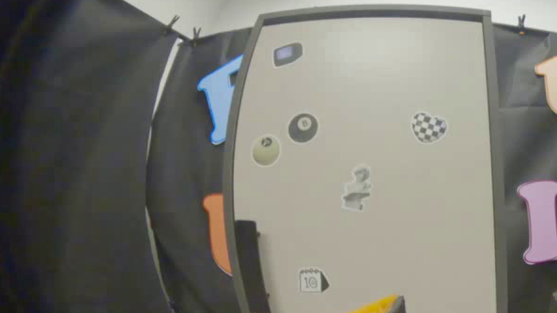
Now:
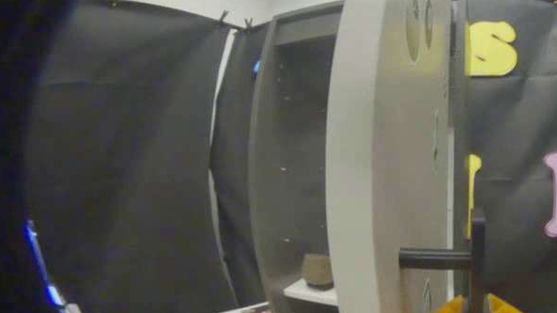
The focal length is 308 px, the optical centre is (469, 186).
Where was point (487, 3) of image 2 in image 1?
hidden
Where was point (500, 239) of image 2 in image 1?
hidden
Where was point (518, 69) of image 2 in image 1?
hidden
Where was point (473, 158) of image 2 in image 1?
hidden
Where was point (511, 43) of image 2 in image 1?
hidden
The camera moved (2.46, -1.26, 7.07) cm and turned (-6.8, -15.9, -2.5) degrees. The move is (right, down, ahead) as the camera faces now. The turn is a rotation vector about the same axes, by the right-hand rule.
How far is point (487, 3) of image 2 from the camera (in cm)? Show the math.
In image 1: hidden, so can't triangulate
Estimated depth: about 96.9 cm
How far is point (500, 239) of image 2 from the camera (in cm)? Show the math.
In image 1: hidden, so can't triangulate
Estimated depth: about 97.1 cm
